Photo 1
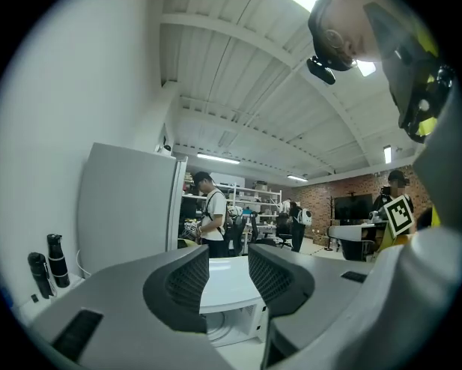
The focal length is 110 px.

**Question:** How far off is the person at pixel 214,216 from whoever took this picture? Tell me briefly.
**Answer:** It's about 4.0 feet away.

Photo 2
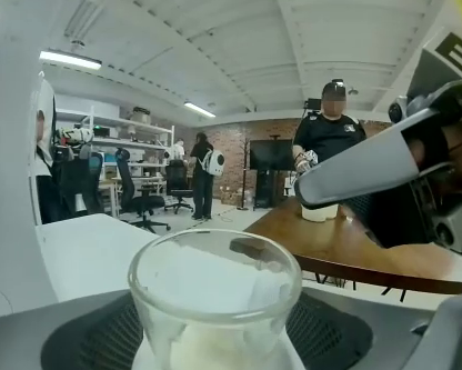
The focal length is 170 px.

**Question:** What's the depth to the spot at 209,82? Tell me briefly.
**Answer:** 12.0 feet or so.

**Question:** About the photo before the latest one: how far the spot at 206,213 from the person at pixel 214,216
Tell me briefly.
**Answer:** Best guess: 0.5 feet.

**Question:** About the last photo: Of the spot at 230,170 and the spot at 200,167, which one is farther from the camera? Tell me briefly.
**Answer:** Looks like the spot at 230,170.

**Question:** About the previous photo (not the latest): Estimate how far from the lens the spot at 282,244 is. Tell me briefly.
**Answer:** About 11.2 feet from the camera.

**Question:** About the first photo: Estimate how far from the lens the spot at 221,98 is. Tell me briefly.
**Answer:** It's roughly 5.5 feet from the lens.

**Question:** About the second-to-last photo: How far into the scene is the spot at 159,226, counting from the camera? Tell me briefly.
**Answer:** That's 1.7 feet.

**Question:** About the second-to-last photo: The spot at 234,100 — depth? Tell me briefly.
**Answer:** The camera is 5.6 feet from the spot at 234,100.

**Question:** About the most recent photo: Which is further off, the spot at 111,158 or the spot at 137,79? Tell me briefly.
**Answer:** The more distant is the spot at 137,79.

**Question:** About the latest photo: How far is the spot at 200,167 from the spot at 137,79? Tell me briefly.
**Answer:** Estimated: 8.5 feet.

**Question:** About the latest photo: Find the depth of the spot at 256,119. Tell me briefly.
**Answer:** About 16.3 feet from the camera.

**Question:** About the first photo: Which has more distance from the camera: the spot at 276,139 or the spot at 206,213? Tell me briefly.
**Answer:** The spot at 276,139, I'd say.

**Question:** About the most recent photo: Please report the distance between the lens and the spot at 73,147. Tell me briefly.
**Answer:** 3.4 feet from the camera.

